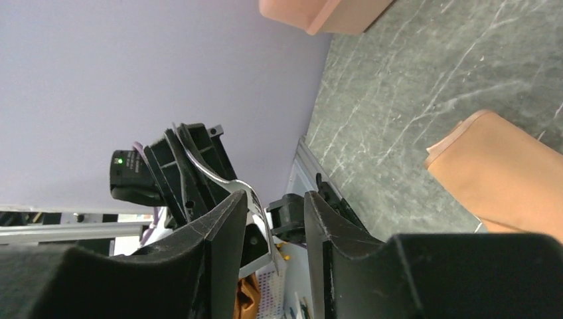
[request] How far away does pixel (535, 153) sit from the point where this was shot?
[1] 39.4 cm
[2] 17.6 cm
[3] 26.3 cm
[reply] [3] 26.3 cm
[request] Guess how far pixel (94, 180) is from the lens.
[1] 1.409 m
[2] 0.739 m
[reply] [2] 0.739 m
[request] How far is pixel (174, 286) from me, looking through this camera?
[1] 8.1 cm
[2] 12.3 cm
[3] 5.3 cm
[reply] [3] 5.3 cm
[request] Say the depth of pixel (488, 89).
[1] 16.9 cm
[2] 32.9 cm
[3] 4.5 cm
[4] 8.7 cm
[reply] [2] 32.9 cm
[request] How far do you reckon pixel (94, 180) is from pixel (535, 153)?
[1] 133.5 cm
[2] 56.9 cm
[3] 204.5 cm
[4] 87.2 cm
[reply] [4] 87.2 cm
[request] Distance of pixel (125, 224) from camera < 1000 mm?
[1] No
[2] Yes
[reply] [2] Yes
